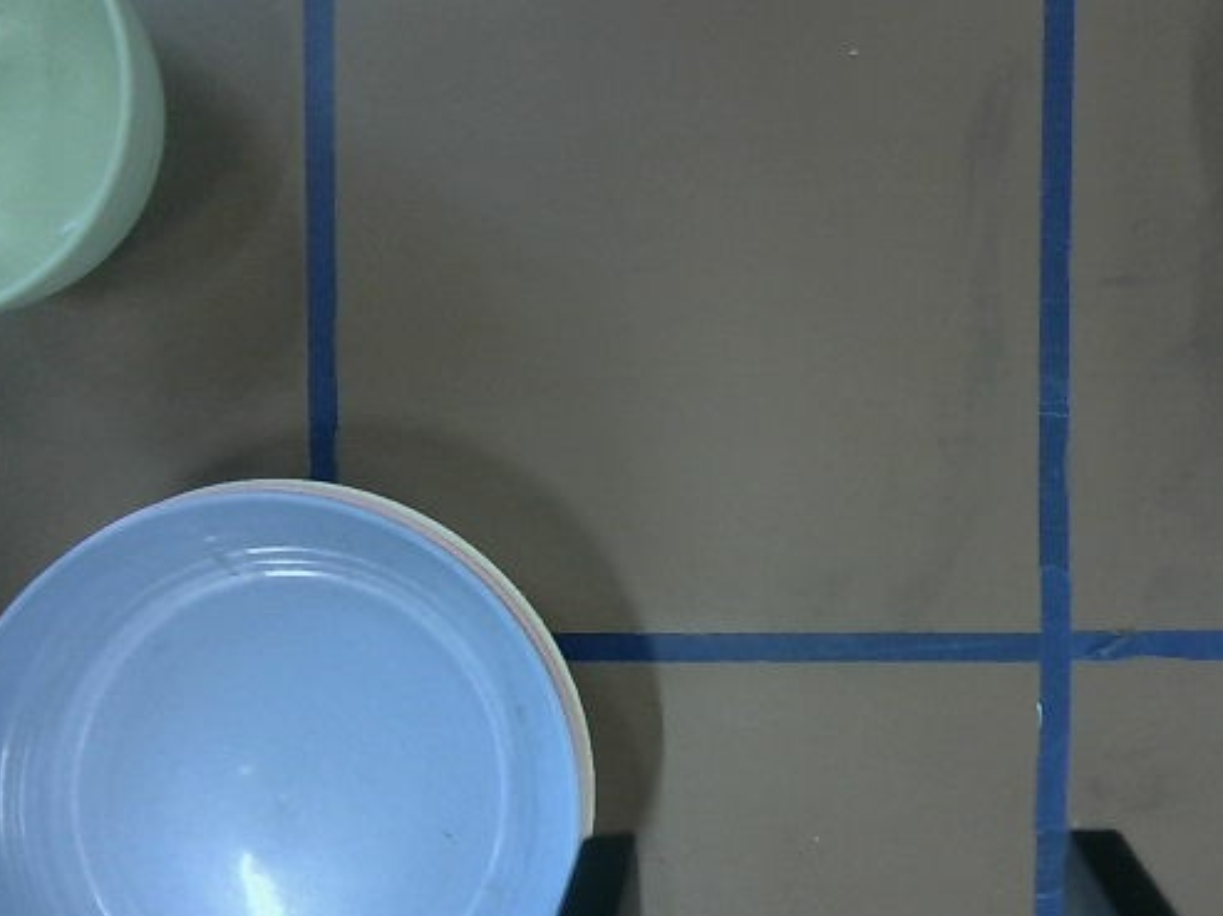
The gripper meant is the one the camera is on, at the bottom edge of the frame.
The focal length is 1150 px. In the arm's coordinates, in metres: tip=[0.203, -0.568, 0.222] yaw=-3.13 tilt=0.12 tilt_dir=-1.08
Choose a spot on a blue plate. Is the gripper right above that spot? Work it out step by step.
Blue plate: pixel (281, 775)
Spot straight below the gripper: (840, 657)
Gap right in the picture: about -0.189 m
Gap up in the picture: about -0.038 m
Picture right, in the arm's axes = (cos(yaw), sin(yaw)) = (cos(-3.13), sin(-3.13)) = (-1.000, -0.012)
Picture up, in the arm's axes = (-sin(yaw), cos(yaw)) = (0.012, -1.000)
Move = gap right * picture right + gap up * picture up = -0.189 * (-1.000, -0.012) + (-0.038) * (0.012, -1.000) = (0.189, 0.040) m
Target = tip + move = (0.203, -0.568) + (0.189, 0.040) = (0.392, -0.528) m
Length of the move = sqrt(0.189^2 + 0.040^2) = 0.193 m
Lined up (within 0.02 m)? 0.193 >= 0.02, so no
